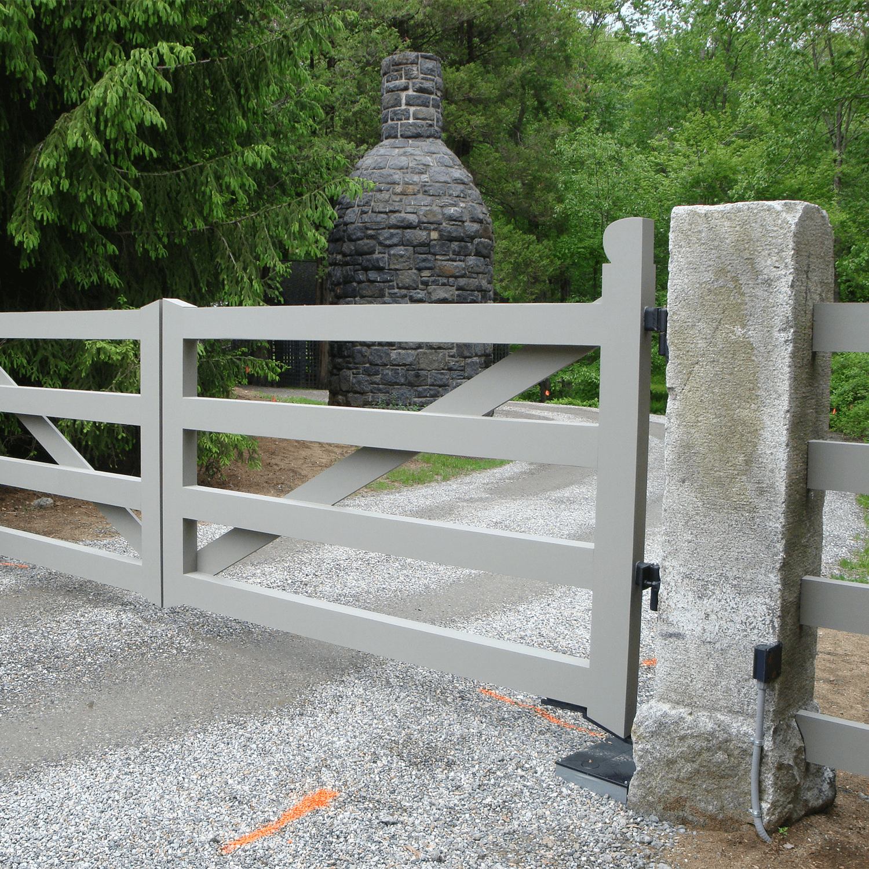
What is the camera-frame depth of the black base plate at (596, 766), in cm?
251.0
